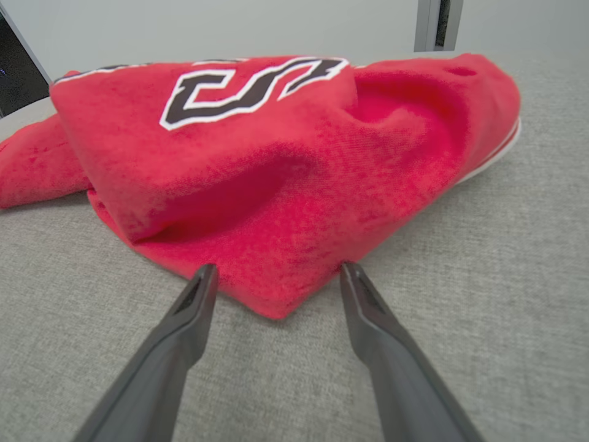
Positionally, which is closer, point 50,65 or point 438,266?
point 438,266

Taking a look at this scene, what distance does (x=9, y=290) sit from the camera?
0.14m

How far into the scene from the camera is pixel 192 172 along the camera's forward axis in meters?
0.10

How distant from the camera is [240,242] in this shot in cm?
10.8

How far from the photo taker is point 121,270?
0.14 meters

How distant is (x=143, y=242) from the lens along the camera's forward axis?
0.433ft

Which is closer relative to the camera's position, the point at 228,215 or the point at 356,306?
the point at 356,306

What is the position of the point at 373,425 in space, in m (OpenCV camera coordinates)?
(0.022, 0.058, 0.087)

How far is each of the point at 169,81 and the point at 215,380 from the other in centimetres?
11.0

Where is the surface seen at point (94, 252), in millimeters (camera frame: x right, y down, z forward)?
(-103, 16, 149)

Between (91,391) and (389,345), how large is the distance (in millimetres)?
107

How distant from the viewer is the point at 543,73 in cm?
21.9

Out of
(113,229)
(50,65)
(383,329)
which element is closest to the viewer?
(383,329)

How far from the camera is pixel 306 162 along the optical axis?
8.8 cm

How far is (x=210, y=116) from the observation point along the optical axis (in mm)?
104

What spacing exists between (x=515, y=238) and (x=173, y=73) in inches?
5.73

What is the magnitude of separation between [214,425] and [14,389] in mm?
88

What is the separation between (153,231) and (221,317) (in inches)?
1.79

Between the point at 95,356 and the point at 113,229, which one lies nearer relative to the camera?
the point at 95,356

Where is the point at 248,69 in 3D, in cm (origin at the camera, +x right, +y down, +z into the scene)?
(-1.7, -5.7, 11.3)

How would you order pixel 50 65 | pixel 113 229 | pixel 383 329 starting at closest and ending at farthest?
pixel 383 329
pixel 113 229
pixel 50 65

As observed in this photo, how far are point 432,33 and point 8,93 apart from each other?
169.3 centimetres

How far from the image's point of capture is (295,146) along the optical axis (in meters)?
0.09
